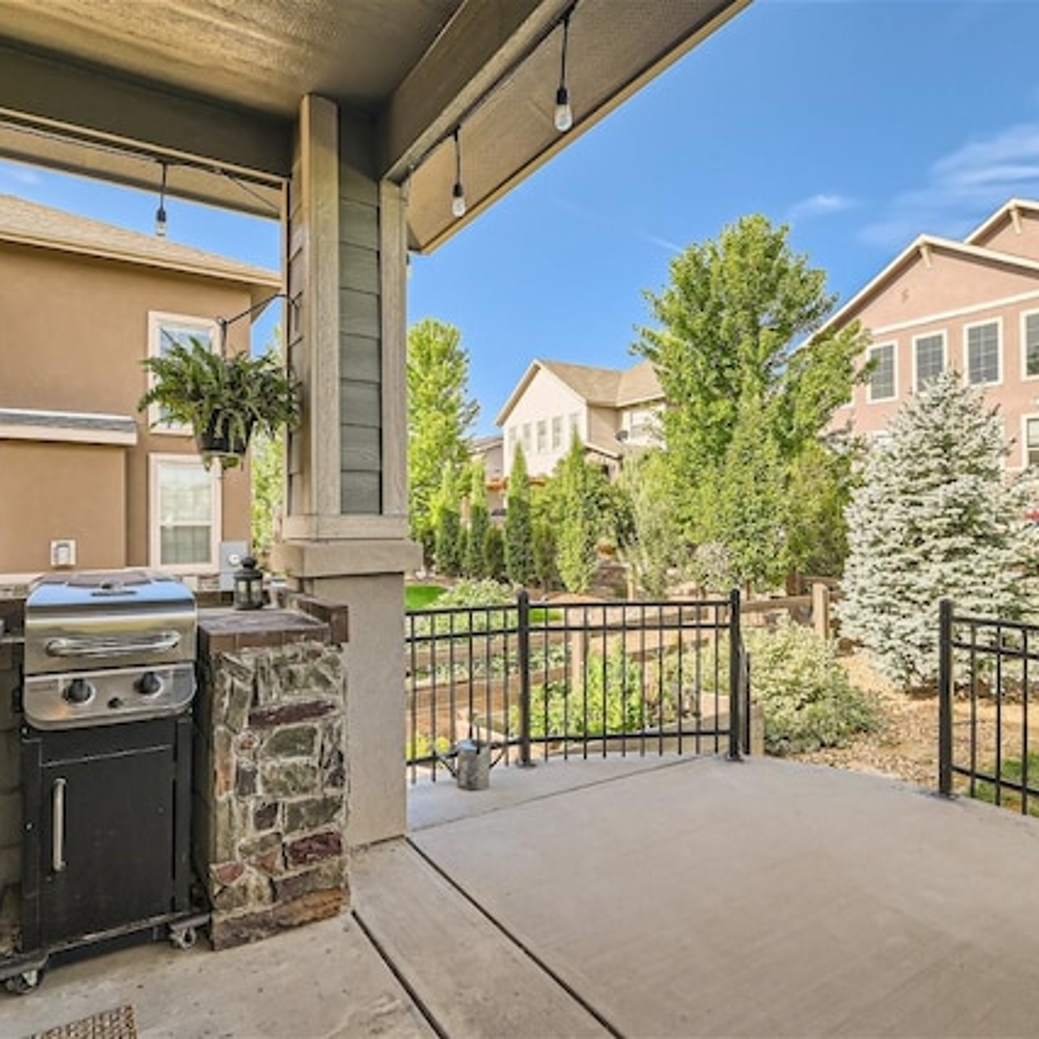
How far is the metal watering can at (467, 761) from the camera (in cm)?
352.5
